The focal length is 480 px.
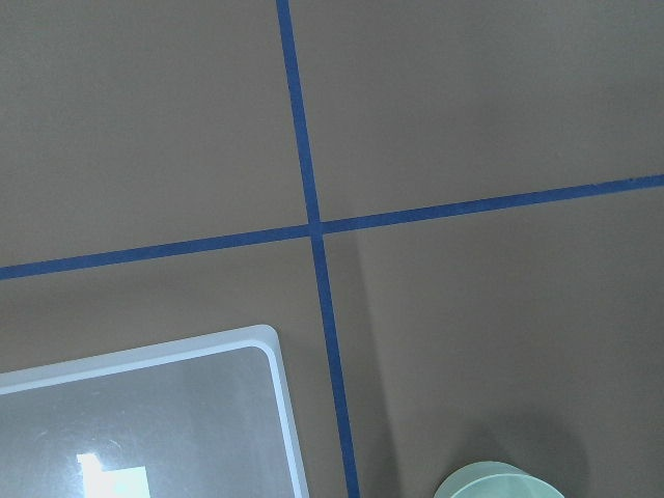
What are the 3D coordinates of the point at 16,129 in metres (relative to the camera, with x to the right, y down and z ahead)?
(-0.254, -0.098, 0.385)

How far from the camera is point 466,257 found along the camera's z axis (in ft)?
1.31

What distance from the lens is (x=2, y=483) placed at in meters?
0.40

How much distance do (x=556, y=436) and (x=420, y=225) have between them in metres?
0.21

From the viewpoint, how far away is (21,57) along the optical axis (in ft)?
1.26

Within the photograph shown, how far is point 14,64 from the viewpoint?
38.3cm

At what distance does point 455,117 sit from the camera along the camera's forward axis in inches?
15.56

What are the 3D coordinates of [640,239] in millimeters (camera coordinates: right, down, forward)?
(259, -11, 404)

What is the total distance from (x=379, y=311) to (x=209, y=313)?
0.14 meters

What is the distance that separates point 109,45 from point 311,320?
0.27 metres

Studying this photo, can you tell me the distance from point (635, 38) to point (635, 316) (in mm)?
232

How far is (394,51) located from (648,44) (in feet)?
0.70

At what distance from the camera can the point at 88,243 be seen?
39.1 centimetres

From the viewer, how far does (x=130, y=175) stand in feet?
1.28

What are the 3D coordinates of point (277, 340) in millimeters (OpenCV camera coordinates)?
(-44, 72, 390)

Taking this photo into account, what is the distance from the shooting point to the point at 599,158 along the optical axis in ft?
1.31

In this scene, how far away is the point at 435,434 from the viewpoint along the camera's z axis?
40.6 centimetres

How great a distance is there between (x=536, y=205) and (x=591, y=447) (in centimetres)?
21.2
